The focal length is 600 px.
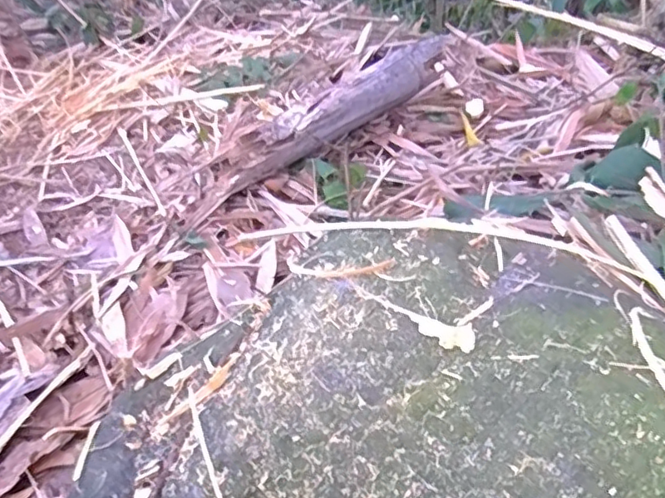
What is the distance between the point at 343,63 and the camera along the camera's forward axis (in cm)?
126.6

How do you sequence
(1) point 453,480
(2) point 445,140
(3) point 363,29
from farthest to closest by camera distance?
(3) point 363,29 > (2) point 445,140 > (1) point 453,480

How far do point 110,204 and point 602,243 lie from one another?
842 millimetres

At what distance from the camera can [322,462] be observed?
1.325 ft

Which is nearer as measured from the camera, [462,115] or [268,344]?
[268,344]

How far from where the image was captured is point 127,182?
1.160 m

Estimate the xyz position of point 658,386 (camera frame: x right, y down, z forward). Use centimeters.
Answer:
(22.3, 9.4, 40.8)

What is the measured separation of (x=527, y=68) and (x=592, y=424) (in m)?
1.414

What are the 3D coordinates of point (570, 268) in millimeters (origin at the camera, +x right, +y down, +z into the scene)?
(213, 18, 533)

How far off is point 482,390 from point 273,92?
94.4cm

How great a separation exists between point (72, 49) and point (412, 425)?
1.362m

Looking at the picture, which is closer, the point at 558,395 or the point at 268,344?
the point at 558,395

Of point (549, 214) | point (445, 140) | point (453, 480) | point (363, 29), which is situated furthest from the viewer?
point (363, 29)

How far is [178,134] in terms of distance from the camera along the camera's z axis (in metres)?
1.184

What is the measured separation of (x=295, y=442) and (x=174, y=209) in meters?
0.680

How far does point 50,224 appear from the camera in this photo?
1.091m

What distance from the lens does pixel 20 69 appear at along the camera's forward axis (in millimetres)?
1382

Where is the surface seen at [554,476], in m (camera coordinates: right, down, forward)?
(0.137, 0.141, 0.370)

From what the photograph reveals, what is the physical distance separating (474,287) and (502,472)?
148 mm

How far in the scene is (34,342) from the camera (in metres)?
0.852

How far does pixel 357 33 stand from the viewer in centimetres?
135.9

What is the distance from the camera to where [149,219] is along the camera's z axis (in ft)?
3.352

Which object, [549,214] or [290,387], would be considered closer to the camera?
[290,387]
